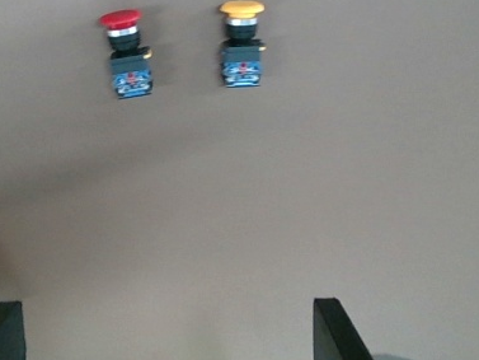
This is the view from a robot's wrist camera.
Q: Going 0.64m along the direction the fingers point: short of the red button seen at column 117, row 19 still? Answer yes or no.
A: no
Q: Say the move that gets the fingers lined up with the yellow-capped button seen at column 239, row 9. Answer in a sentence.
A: The lateral and vertical move bringing the gripper in line with the yellow-capped button seen at column 239, row 9 is 0.049m right and 0.134m up.
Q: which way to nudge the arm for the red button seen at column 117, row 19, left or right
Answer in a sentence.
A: Relative to the gripper, the red button seen at column 117, row 19 is on the left.
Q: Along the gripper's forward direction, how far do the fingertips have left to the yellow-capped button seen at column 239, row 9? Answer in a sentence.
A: The remaining forward travel before the fingers are even with the yellow-capped button seen at column 239, row 9 is 0.299m.
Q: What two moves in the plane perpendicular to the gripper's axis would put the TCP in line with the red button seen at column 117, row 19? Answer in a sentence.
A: The in-plane displacement from the gripper axis to the red button seen at column 117, row 19 amounts to 0.062m left and 0.125m up.
